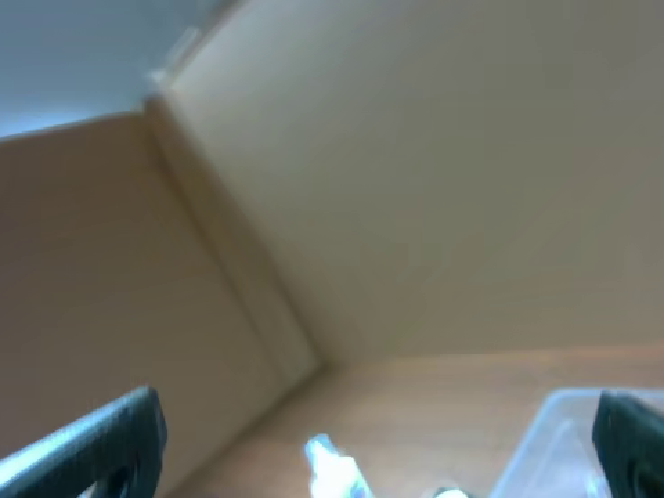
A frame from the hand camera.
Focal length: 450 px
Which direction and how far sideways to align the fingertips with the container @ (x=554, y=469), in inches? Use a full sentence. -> The lateral move that lines the hand up with the container @ (x=554, y=469) is 5.8 inches right.
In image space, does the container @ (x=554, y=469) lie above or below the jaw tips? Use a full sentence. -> The container @ (x=554, y=469) appears below the jaw tips in the frame.
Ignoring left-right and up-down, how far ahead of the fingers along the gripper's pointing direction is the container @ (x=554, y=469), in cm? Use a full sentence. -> Measured along the approach axis, the fingertips are short of the container @ (x=554, y=469) by 21.9 centimeters.
